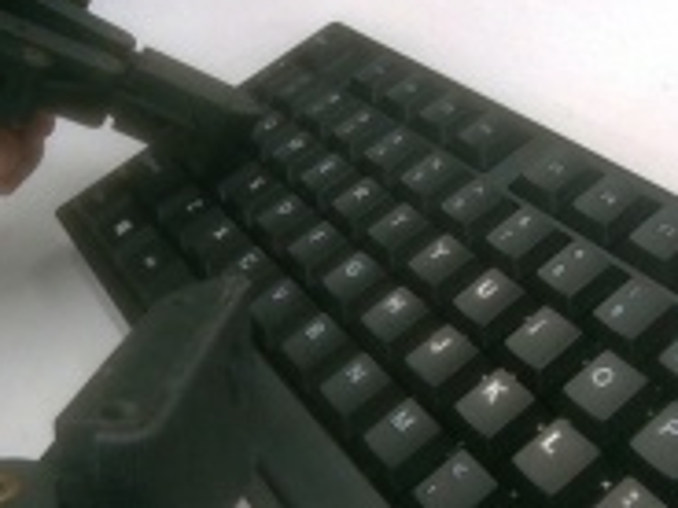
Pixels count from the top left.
Question: Camera-to-pixel (x=204, y=436) range? Roughly is fine.
Answer: Depth: 3 in.

Question: What is the depth value of pixel (x=329, y=377)? Roughly is fine.
Answer: Maybe 8 in.

Question: How far does the camera sit from pixel (x=414, y=439)? Roughly is fine.
Answer: Close to 7 in.

Question: Which of these is closer to the viewer: pixel (x=576, y=211) or pixel (x=650, y=403)?
Answer: Pixel (x=650, y=403) sits closer.

